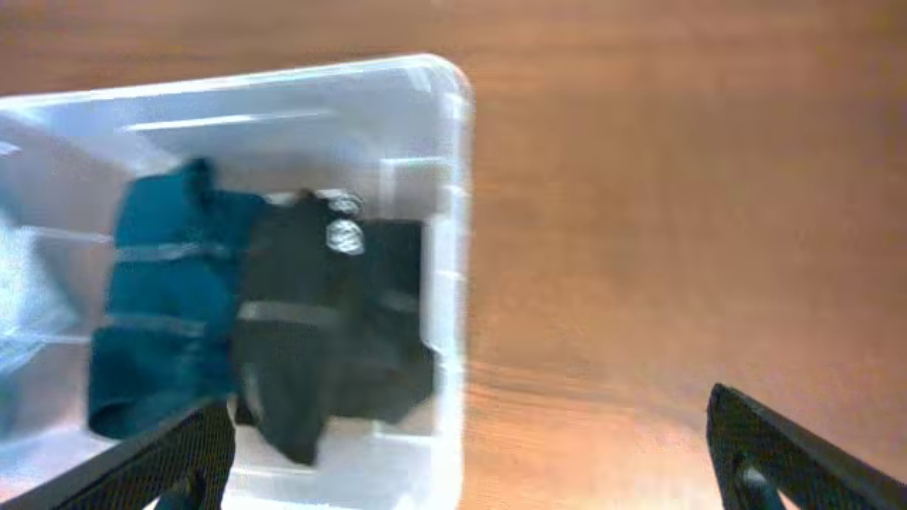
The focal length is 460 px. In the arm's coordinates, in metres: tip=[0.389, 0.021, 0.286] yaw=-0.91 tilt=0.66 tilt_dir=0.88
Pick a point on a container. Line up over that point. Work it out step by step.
Container: at (357, 126)
Where the gripper would land: (511, 369)
Error right in the image ≈ -0.116 m
Error up in the image ≈ 0.191 m
Image right, in the arm's axes = (cos(yaw), sin(yaw)) = (cos(-0.91), sin(-0.91)) = (0.614, -0.790)
Image up, in the arm's axes = (-sin(yaw), cos(yaw)) = (0.790, 0.614)
Move = error right * image right + error up * image up = -0.116 * (0.614, -0.790) + 0.191 * (0.790, 0.614) = (0.080, 0.209) m
Target = tip + move = (0.389, 0.021) + (0.080, 0.209) = (0.469, 0.230) m
Distance to move = sqrt(0.080^2 + 0.209^2) = 0.224 m
Lined up already (within 0.02 m)? 0.224 >= 0.02, so no
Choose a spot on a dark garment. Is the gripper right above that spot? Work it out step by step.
Dark garment: at (159, 346)
Where the gripper would land: (511, 369)
Error right in the image ≈ -0.274 m
Error up in the image ≈ 0.016 m
Image right, in the arm's axes = (cos(yaw), sin(yaw)) = (cos(-0.91), sin(-0.91)) = (0.614, -0.790)
Image up, in the arm's axes = (-sin(yaw), cos(yaw)) = (0.790, 0.614)
Move = error right * image right + error up * image up = -0.274 * (0.614, -0.790) + 0.016 * (0.790, 0.614) = (-0.156, 0.226) m
Target = tip + move = (0.389, 0.021) + (-0.156, 0.226) = (0.233, 0.247) m
Distance to move = sqrt((-0.156)^2 + 0.226^2) = 0.275 m
Lined up (within 0.02 m)? 0.275 >= 0.02, so no
